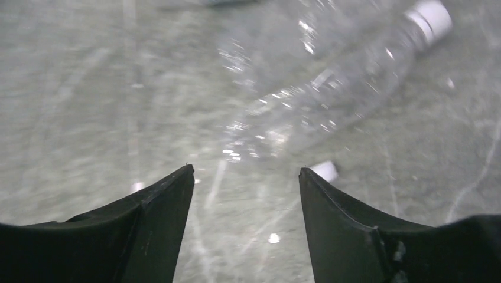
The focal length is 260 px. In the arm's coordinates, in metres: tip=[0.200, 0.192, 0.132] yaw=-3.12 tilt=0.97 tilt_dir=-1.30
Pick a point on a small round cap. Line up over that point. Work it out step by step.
Small round cap: pixel (428, 14)
Where the gripper would land: (289, 164)
Offset right in the picture ≈ 0.118 m
Offset up in the picture ≈ 0.118 m
Picture right, in the arm's axes = (cos(yaw), sin(yaw)) = (cos(-3.12), sin(-3.12)) = (-1.000, -0.022)
Picture up, in the arm's axes = (-sin(yaw), cos(yaw)) = (0.022, -1.000)
Move = offset right × picture right + offset up × picture up = 0.118 × (-1.000, -0.022) + 0.118 × (0.022, -1.000) = (-0.115, -0.121) m
Target = tip + move = (0.200, 0.192) + (-0.115, -0.121) = (0.085, 0.071) m
Length of the move = √((-0.115)² + (-0.121)²) = 0.167 m
Lined up before the move (within 0.02 m)? 0.167 ≥ 0.02, so no
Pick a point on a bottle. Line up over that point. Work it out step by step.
Bottle: pixel (291, 119)
Where the gripper would land: (289, 164)
Offset right in the picture ≈ 0.003 m
Offset up in the picture ≈ 0.046 m
Picture right, in the arm's axes = (cos(yaw), sin(yaw)) = (cos(-3.12), sin(-3.12)) = (-1.000, -0.022)
Picture up, in the arm's axes = (-sin(yaw), cos(yaw)) = (0.022, -1.000)
Move = offset right × picture right + offset up × picture up = 0.003 × (-1.000, -0.022) + 0.046 × (0.022, -1.000) = (-0.002, -0.046) m
Target = tip + move = (0.200, 0.192) + (-0.002, -0.046) = (0.198, 0.146) m
Length of the move = √((-0.002)² + (-0.046)²) = 0.046 m
Lined up before the move (within 0.02 m)? 0.046 ≥ 0.02, so no
